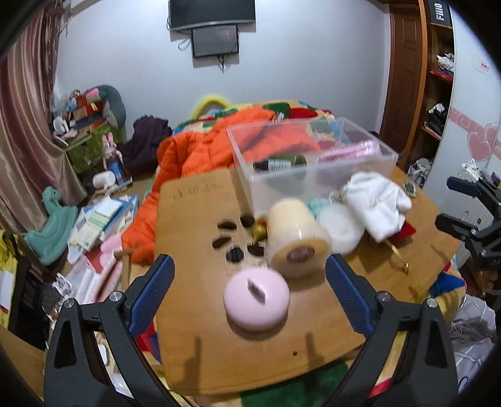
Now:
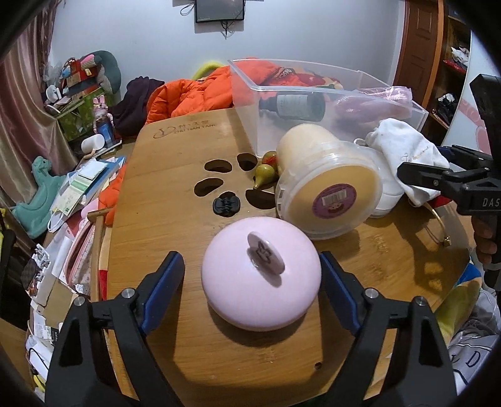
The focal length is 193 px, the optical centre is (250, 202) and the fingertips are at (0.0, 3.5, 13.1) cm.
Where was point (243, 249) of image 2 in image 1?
[244, 286]
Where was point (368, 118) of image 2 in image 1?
[343, 171]
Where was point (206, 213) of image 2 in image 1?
[221, 261]
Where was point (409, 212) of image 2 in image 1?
[372, 246]
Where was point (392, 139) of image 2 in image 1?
[358, 192]
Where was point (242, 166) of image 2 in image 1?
[244, 224]
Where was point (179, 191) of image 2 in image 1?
[200, 245]
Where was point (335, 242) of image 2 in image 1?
[306, 277]
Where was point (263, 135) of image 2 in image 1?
[257, 204]
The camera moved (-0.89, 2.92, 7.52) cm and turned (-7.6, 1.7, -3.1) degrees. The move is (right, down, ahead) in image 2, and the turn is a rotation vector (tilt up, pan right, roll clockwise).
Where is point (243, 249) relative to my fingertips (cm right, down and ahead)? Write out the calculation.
Match in image 1: (244, 286)
Lens distortion: small
Without the rotation = (244, 286) rotated by (7.6, -1.7, 3.1) degrees = (235, 257)
Disparity in x = 235 - 243 = -8 px, too small to triangulate
Depth by eye ≈ 8.1 cm
Right of the camera = (x - centre x) * depth / focal length = (243 - 250) * 8.1 / 193 = -0.3 cm
Down from the camera = (y - centre y) * depth / focal length = (249 - 202) * 8.1 / 193 = 2.0 cm
From the fingertips = (right, down, depth) - fingertips = (-0.3, 2.0, 8.1) - (0.0, 3.5, 13.1) = (-0.3, -1.5, -5.0) cm
Between the fingers? no
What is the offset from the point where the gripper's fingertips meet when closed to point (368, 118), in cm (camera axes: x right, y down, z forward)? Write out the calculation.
Match in image 1: (343, 171)
Lens distortion: too large to triangulate
Depth by eye ≈ 15.9 cm
Right of the camera ≈ 12.2 cm
Down from the camera ≈ -8.7 cm
From the fingertips = (right, down, depth) - fingertips = (12.2, -8.7, 15.9) - (0.0, 3.5, 13.1) = (12.2, -12.2, 2.8) cm
Between the fingers? no
